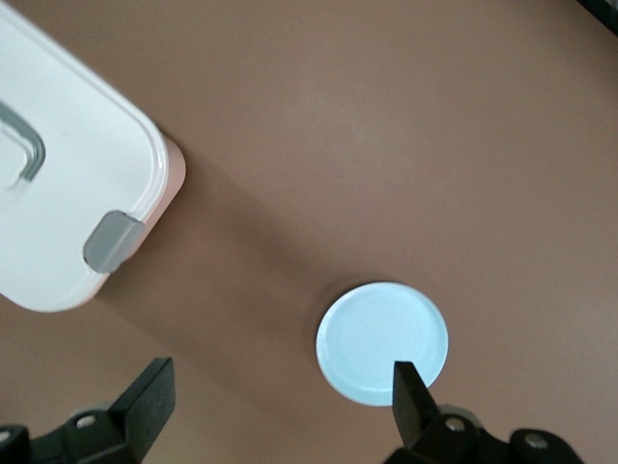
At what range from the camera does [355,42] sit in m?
0.48

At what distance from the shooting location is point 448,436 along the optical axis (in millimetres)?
99

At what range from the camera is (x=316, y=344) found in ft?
1.73

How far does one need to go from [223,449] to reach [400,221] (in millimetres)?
439

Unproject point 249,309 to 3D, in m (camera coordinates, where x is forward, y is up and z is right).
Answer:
(0.540, -0.110, -0.089)

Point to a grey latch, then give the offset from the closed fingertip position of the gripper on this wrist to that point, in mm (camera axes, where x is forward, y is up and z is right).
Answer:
(109, 243), offset (198, 50, -186)

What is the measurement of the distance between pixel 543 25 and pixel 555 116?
11.5cm

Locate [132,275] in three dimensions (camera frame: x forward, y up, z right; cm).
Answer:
(53.6, -6.0, -25.7)

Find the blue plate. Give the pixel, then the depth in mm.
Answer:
[383, 340], 539 mm

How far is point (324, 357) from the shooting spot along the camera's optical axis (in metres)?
0.54

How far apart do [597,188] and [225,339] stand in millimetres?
559

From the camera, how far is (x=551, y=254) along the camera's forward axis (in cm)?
51.7

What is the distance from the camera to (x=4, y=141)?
1.155 ft

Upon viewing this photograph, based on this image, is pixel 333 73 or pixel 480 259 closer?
pixel 333 73

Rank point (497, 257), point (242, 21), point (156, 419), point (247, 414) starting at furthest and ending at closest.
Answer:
point (247, 414) → point (497, 257) → point (242, 21) → point (156, 419)

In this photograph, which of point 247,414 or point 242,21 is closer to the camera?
point 242,21

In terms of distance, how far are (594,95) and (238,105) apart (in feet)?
1.53

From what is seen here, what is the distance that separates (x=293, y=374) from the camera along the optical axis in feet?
1.82

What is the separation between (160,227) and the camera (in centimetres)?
52.4
